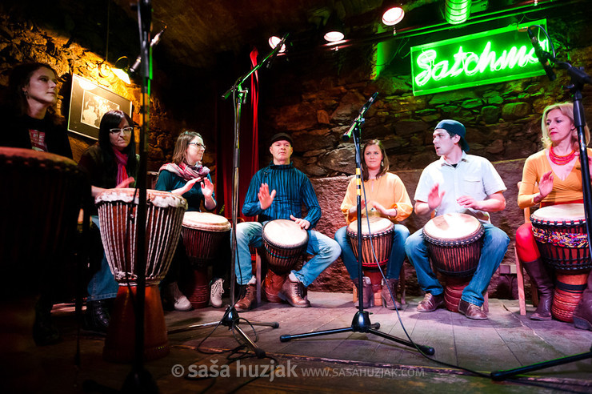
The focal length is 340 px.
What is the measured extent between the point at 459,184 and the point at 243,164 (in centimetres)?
271

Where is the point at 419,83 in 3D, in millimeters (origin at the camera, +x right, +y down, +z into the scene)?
(1536, -1407, 4258)

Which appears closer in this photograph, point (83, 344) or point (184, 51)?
point (83, 344)

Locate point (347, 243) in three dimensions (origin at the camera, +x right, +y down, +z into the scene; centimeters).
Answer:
(52, 46, 343)

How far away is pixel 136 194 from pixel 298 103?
3495 millimetres

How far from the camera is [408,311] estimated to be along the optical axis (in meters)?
2.96

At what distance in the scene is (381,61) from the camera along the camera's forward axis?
455cm

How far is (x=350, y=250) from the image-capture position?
3.43 m

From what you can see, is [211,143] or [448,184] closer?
[448,184]

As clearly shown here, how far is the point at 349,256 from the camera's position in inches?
136

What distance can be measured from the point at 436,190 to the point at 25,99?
3.38 metres

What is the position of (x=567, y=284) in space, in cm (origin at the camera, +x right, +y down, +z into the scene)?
(196, 63, 247)

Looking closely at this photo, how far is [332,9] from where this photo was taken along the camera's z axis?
447cm

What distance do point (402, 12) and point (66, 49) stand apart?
3.73m

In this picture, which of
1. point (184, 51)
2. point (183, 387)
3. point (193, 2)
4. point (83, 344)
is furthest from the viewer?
point (184, 51)

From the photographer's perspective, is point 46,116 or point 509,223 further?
point 509,223

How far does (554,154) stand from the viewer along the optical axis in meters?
2.81

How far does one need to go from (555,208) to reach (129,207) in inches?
113

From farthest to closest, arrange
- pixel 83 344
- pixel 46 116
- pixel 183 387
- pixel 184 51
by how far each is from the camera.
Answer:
pixel 184 51
pixel 46 116
pixel 83 344
pixel 183 387

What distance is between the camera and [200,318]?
280cm

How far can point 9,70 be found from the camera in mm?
3072

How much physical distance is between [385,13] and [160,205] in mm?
3510

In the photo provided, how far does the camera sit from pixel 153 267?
75.4 inches
